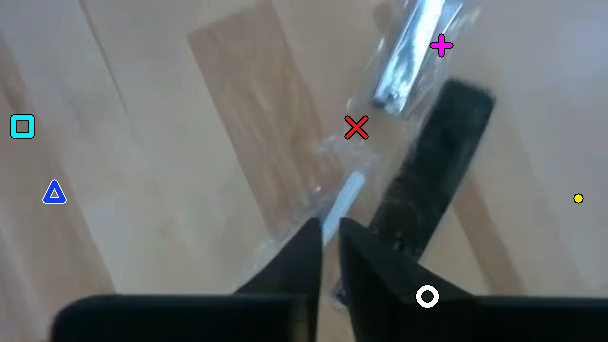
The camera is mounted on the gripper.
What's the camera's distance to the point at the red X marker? 15cm
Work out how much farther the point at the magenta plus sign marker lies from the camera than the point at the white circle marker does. 10cm
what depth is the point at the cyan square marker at 16cm
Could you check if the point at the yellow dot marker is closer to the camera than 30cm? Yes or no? yes
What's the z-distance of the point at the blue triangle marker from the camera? 16cm
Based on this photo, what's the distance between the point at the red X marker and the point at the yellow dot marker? 12cm
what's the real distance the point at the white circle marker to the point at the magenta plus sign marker 14cm
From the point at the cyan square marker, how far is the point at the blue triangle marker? 4cm
